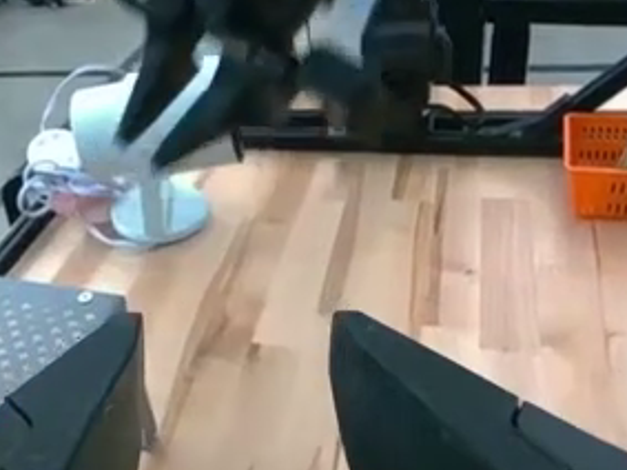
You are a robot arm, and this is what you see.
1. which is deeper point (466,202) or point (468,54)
point (468,54)
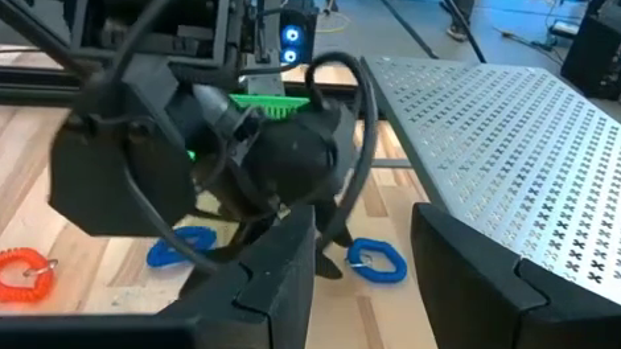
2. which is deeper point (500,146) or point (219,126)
point (500,146)
